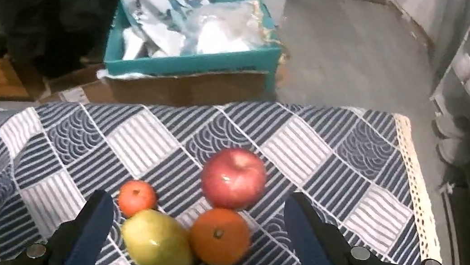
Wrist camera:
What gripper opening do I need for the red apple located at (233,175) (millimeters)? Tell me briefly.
Probably around 69mm.
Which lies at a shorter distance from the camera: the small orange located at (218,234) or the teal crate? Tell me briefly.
It's the small orange.
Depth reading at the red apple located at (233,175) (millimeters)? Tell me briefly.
The red apple located at (233,175) sits about 283mm away.
